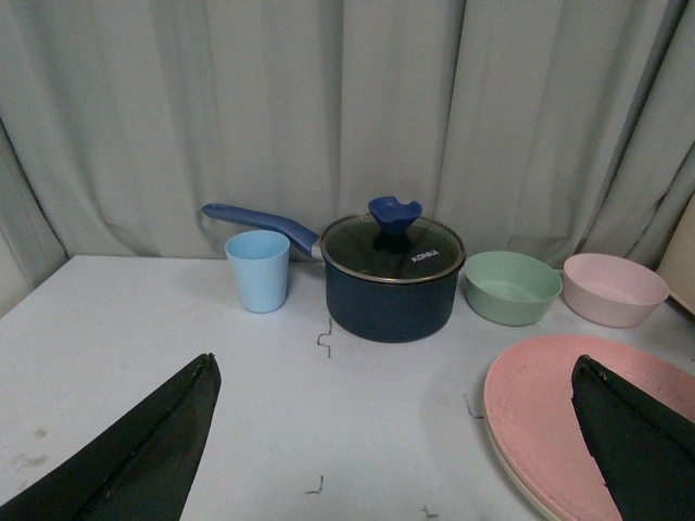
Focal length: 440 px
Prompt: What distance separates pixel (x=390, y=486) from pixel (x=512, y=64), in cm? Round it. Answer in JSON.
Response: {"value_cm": 44}

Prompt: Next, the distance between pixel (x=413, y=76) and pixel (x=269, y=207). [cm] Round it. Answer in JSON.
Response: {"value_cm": 24}

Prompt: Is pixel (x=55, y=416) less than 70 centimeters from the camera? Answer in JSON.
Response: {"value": true}

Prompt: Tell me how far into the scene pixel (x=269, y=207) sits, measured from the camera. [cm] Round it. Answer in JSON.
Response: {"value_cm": 58}

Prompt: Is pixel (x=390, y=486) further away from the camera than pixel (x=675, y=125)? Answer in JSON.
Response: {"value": false}

